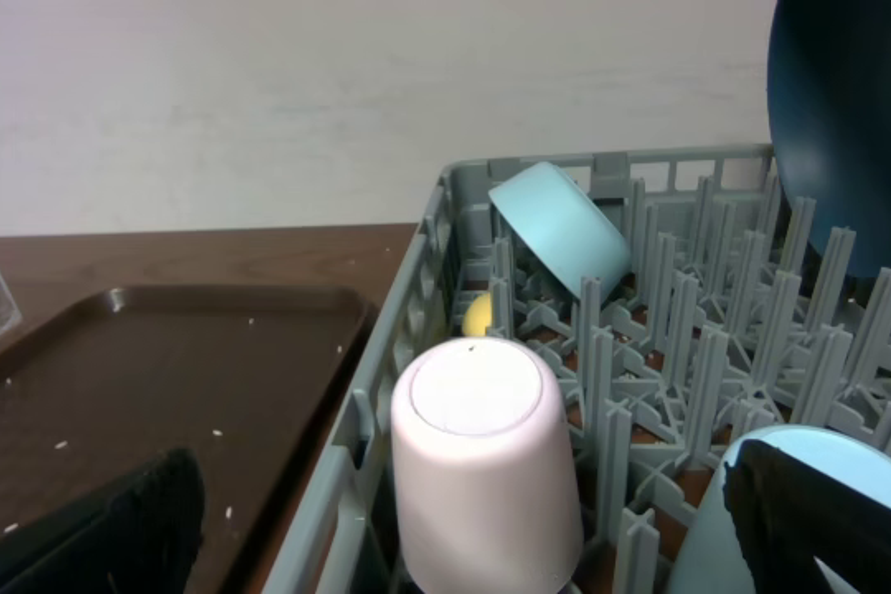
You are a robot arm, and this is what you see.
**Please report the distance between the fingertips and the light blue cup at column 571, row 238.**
Something like 271 mm.

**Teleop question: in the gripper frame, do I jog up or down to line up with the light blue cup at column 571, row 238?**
Move the gripper down.

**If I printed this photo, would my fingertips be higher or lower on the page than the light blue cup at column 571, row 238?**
The fingertips are lower in the photo.

